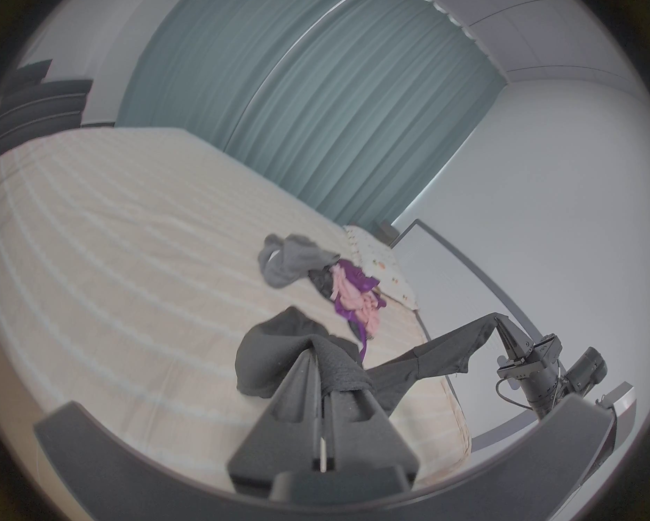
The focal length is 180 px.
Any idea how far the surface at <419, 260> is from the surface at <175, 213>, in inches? Looks like 52.1 inches.
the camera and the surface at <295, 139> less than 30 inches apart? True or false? False
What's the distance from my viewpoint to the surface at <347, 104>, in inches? Close to 46.0 inches.
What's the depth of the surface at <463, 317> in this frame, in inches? Roughly 28.5 inches.
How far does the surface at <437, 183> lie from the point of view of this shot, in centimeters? Roughly 140.6 centimeters.
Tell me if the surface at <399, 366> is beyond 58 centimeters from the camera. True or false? False
